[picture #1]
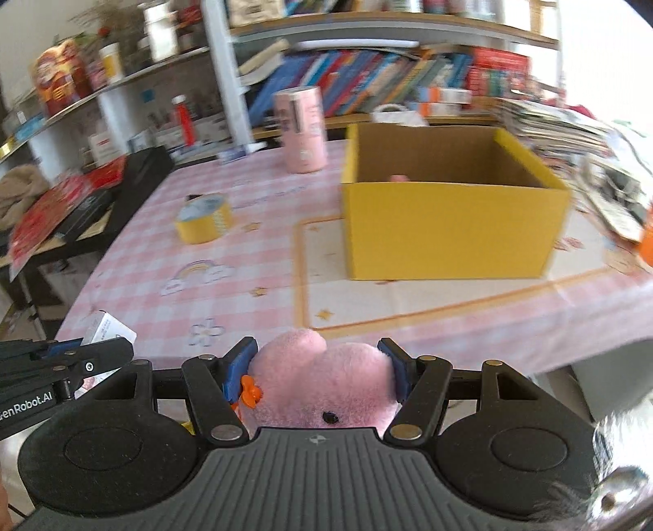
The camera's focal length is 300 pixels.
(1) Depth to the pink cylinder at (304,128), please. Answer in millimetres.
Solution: 509mm.
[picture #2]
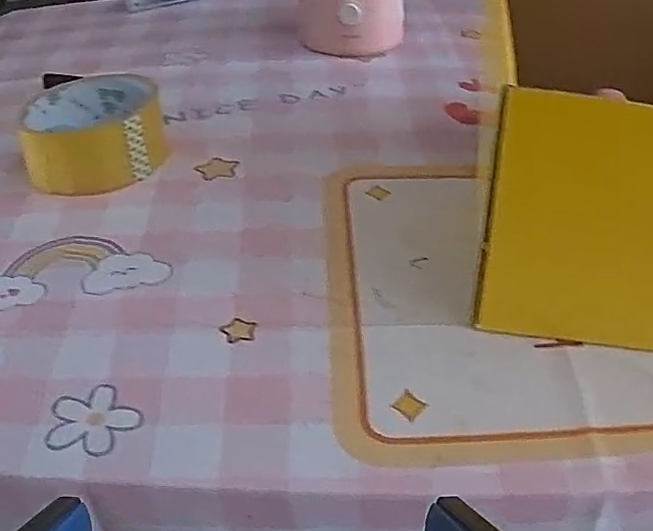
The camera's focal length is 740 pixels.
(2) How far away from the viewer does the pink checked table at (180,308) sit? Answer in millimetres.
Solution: 340mm.
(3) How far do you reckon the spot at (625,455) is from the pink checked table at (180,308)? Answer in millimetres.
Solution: 205mm.
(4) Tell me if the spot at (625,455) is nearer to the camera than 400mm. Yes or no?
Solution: Yes.
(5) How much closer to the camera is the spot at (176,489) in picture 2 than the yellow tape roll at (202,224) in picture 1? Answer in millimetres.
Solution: 151mm.
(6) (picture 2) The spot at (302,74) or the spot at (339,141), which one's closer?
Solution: The spot at (339,141).
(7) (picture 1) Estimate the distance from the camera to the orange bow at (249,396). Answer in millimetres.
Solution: 106mm.
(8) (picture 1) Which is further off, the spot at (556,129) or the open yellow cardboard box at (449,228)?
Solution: The spot at (556,129).
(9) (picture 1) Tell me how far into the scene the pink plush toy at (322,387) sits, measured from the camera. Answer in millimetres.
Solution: 102mm.
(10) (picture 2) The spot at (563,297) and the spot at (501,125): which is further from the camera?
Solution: The spot at (563,297).
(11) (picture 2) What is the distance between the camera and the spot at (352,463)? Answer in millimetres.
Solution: 272mm.
